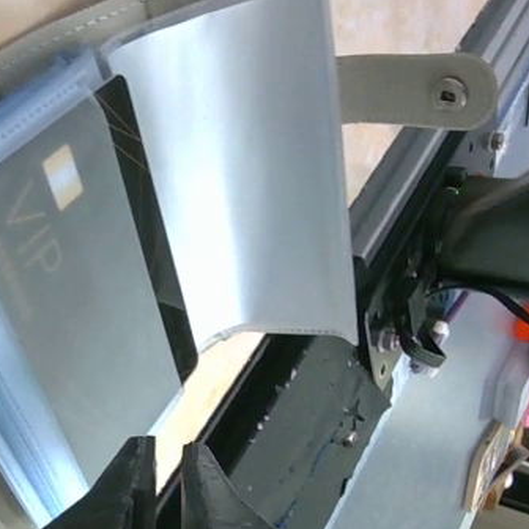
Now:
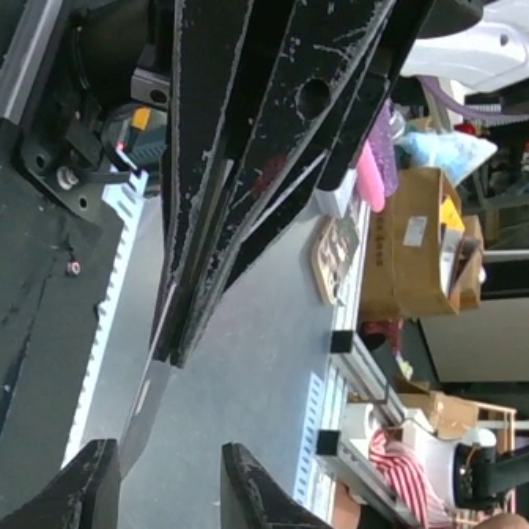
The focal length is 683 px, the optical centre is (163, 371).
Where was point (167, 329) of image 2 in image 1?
moved
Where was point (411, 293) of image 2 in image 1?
hidden
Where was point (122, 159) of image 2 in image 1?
[421, 331]
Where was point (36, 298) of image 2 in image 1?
[312, 461]
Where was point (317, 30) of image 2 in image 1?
moved
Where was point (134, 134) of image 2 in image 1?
[432, 305]
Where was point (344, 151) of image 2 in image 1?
moved
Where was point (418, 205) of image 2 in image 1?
hidden
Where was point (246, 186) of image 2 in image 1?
moved
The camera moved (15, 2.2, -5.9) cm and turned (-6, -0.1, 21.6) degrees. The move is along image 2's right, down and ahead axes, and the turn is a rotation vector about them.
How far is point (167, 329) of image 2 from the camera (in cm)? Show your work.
In image 1: it moved, so can't triangulate
Depth by eye ≈ 19.2 cm
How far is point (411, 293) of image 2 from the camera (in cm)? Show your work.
In image 1: hidden, so can't triangulate
Depth by eye ≈ 312.3 cm
